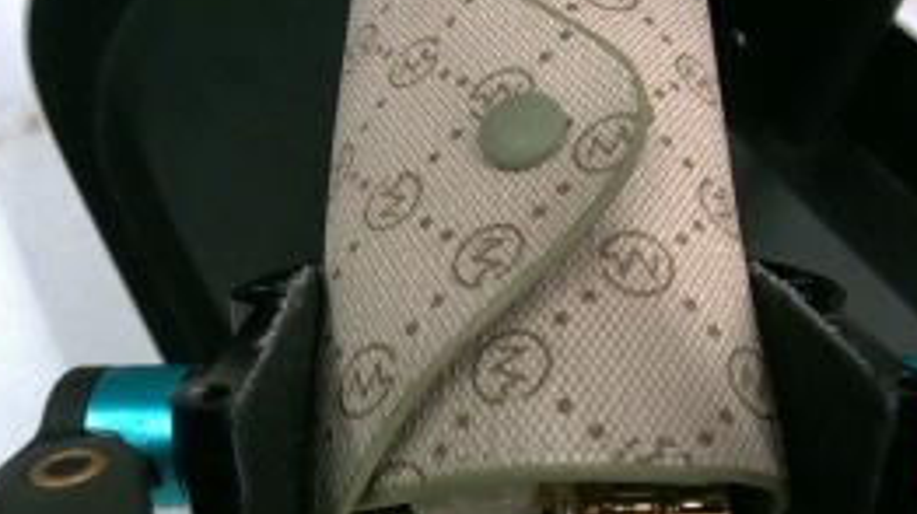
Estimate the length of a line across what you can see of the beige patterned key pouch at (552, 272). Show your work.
Physical size ≈ 5.5 cm
Edge pixels: (323, 272), (743, 272)
Size in the image = 743 - 323 = 420 px
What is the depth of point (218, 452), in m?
0.074
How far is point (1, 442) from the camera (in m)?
0.151
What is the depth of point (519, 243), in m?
0.091
